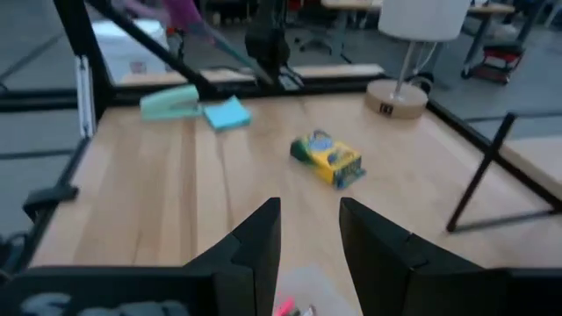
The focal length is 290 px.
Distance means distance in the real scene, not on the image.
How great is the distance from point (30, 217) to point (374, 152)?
0.536 m

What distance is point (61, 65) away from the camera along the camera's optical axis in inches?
97.22

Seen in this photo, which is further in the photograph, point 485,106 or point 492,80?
point 492,80

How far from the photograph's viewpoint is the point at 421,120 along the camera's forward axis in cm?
62.8

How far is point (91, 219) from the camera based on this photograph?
36.9 cm

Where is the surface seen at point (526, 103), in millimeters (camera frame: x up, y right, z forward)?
(531, 2301, 2657)

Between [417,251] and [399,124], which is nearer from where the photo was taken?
[417,251]

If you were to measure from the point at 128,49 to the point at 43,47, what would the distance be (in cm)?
176.5

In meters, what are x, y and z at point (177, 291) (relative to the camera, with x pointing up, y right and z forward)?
(-0.017, -0.013, 0.036)

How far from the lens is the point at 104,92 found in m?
0.570

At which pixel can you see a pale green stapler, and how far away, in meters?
[171,104], 0.568 meters

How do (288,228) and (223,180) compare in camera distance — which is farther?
(223,180)

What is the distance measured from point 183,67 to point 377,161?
42.6 cm

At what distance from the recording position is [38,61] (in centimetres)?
251.7

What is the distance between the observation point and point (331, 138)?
50.1cm

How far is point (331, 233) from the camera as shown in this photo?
0.374 m

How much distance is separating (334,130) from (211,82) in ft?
0.944

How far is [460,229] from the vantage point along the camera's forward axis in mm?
389
